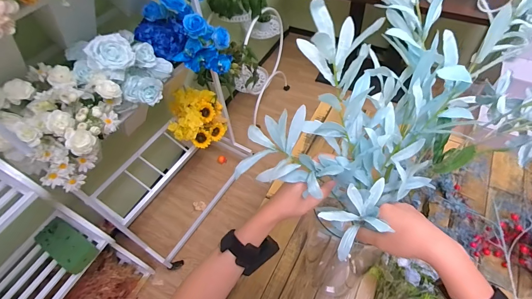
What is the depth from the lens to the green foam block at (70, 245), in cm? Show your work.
Opposite edges: (45, 226), (88, 264)
True size across the view ≈ 21.0 cm
Size in pixels = √((88 - 45)² + (264 - 226)²) = 57 px
Focal length ≈ 300 px
Distance = focal length × true size / size in pixels = 300 × 21.0 / 57 = 110.5 cm
